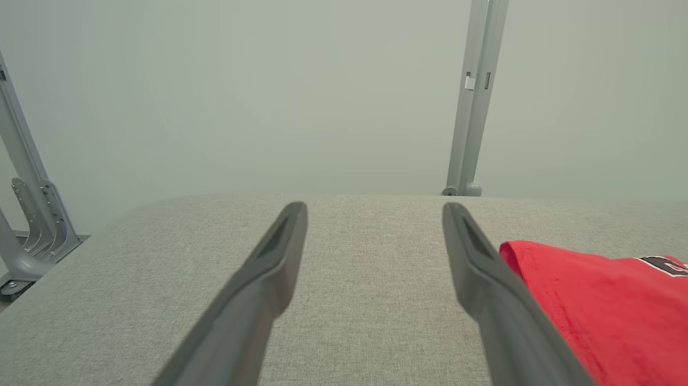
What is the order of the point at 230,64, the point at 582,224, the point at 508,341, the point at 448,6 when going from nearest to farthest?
the point at 508,341 → the point at 582,224 → the point at 448,6 → the point at 230,64

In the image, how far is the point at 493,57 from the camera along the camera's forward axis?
2.192ft

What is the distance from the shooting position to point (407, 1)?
62.4 centimetres

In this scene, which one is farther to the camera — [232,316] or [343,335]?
[343,335]

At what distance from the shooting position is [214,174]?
0.818 meters

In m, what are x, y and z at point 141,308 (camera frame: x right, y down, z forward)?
(-0.179, 0.102, 0.304)

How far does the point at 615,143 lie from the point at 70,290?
39.23 inches

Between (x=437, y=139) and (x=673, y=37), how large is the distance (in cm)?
51.2

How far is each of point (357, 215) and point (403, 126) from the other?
367 millimetres

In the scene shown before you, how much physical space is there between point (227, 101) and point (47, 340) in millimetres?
557

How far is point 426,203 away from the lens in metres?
0.471

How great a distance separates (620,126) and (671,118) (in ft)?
0.385

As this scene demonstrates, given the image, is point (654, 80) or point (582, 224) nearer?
point (582, 224)

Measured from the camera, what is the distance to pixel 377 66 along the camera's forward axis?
0.681 meters

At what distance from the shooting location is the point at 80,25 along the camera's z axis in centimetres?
67.9

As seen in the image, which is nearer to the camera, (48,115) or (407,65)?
(407,65)

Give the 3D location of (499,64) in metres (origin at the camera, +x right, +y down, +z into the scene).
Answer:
(0.321, -0.265, 0.676)

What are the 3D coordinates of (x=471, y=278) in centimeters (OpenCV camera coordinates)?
(3.1, 2.0, 7.9)

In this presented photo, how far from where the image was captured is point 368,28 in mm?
651

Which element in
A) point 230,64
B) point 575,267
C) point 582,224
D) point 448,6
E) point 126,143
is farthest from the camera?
point 126,143

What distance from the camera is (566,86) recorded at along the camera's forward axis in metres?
0.683

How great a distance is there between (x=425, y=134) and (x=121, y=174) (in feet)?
2.384

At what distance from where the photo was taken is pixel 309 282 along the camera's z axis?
0.320 m
